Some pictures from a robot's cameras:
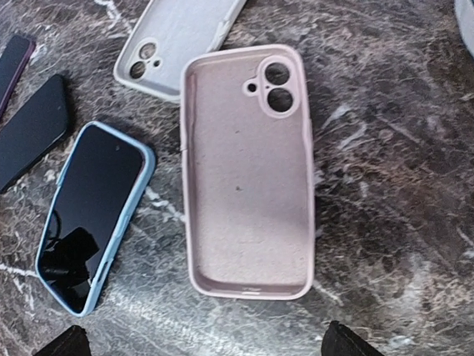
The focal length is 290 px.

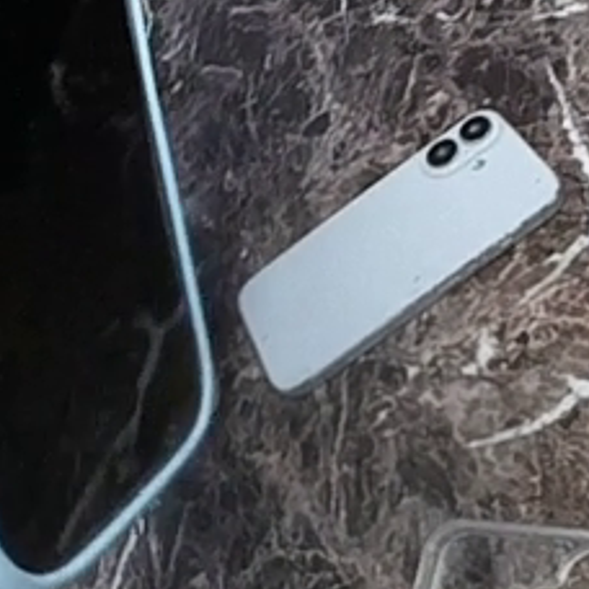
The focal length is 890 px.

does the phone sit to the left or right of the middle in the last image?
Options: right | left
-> right
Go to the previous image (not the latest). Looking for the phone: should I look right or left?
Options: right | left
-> left
